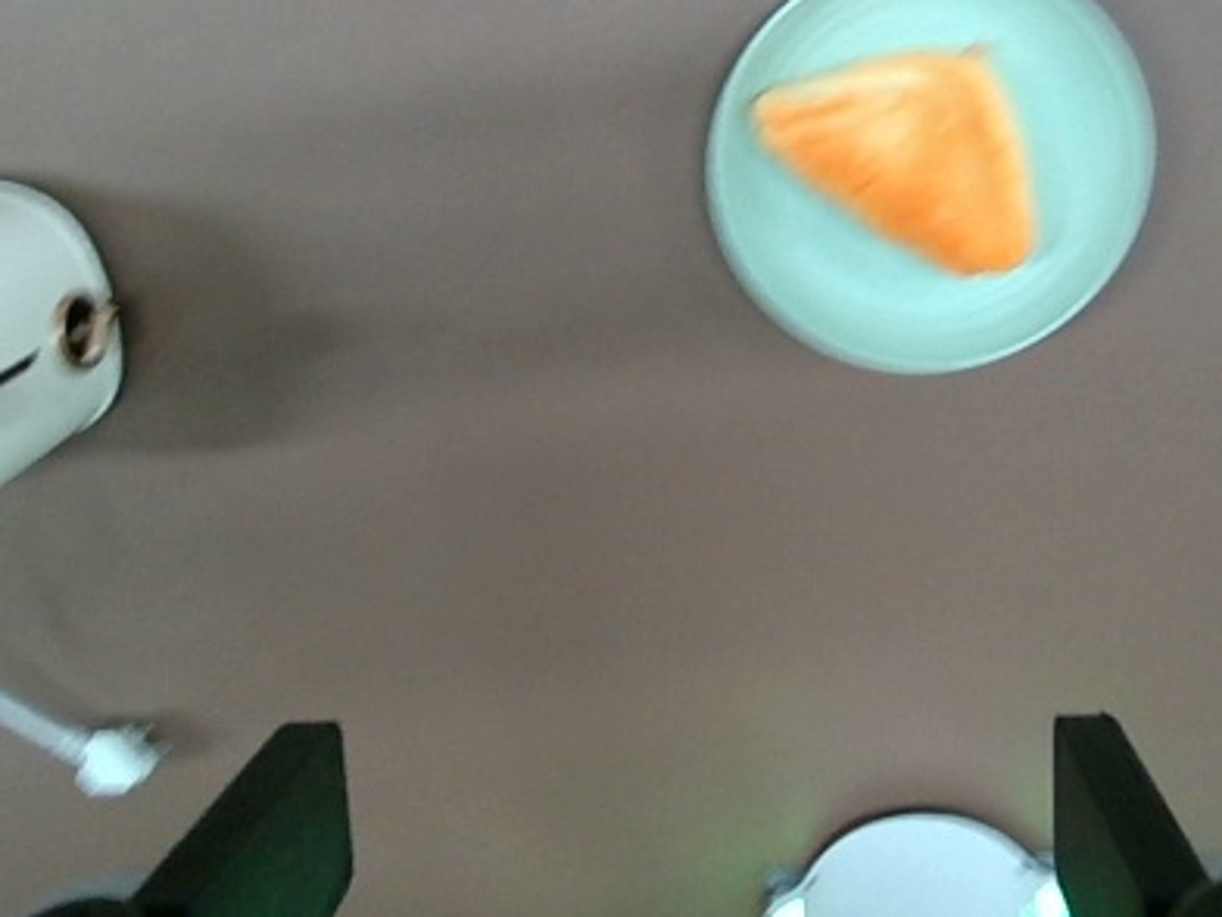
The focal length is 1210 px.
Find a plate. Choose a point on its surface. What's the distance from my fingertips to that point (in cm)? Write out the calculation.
Where the fingertips would meet: at (711, 708), depth ≈ 15.5 cm
Plate: at (846, 291), depth ≈ 58.6 cm
Ahead = object depth − fingertip depth = 58.6 − 15.5 = 43.1 cm
Right of the fingertips ≈ 3.9 cm
Down from the fingertips ≈ -5.5 cm
Distance = √(ahead² + right² + down²) = √(43.1² + 3.9² + (-5.5)²) = 43.6 cm
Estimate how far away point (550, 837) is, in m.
0.73
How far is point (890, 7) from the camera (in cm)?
54.6
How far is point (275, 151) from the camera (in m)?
0.59
